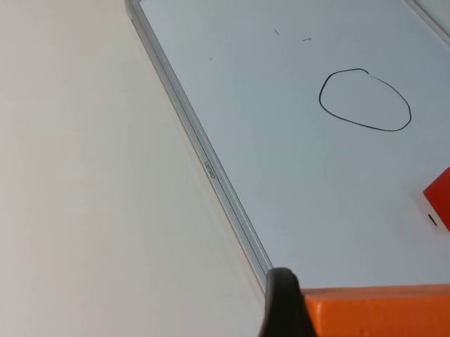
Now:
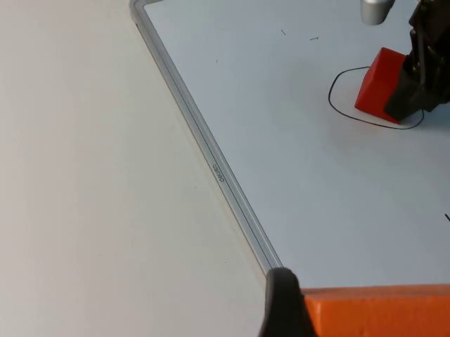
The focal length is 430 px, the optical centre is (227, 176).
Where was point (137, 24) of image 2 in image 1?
[132, 20]
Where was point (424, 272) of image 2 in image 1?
[407, 270]
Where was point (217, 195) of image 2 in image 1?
[209, 192]
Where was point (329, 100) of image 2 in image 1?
[320, 100]
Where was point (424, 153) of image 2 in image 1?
[410, 155]
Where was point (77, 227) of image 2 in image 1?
[70, 221]
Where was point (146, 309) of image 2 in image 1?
[137, 303]
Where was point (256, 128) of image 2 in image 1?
[248, 127]
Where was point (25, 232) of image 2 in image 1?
[18, 225]
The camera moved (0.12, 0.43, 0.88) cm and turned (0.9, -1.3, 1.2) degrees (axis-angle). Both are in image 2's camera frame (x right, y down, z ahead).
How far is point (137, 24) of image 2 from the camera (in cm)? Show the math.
Same point in image 1: (132, 20)
Lens distortion: small
Corrected for the turn = (132, 20) rotated by (-0.9, 1.3, -1.2) degrees = (140, 30)
Shift in y = 30 - 24 = 6 px, too small to triangulate
Depth: about 55.0 cm
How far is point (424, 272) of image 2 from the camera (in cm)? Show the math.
Same point in image 1: (407, 270)
Lens distortion: small
Corrected for the turn = (407, 270) rotated by (-0.9, 1.3, -1.2) degrees = (421, 274)
Shift in x = 421 - 424 = -3 px, too small to triangulate
Depth: about 38.8 cm
